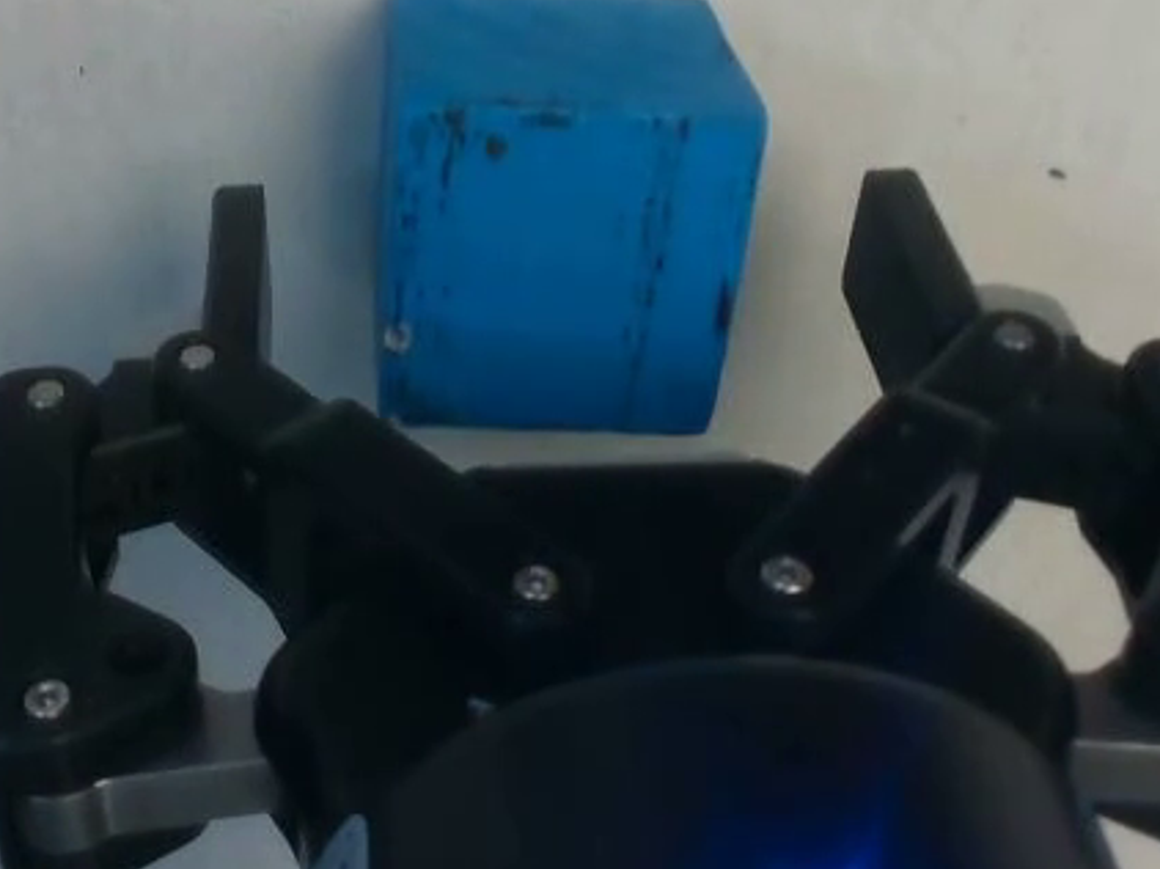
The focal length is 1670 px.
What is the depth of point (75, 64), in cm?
26.4
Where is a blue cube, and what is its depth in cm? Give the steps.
Location: (578, 136)
Edges: (382, 204), (747, 216)
Apparent span = √((747 - 382)² + (216 - 204)²) = 365 px
Real span ≈ 4.9 cm
Distance from the camera = focal length · real span / apparent span = 1670 · 4.9 / 365 = 22.4 cm
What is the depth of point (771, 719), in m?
0.118
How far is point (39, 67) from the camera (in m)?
0.265
